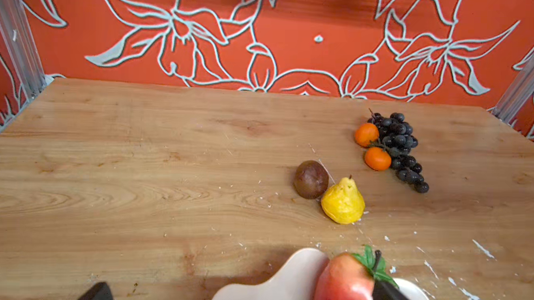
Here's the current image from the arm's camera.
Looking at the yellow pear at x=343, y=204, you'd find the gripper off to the left in this shot.
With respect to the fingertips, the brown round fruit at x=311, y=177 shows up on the right side of the frame.
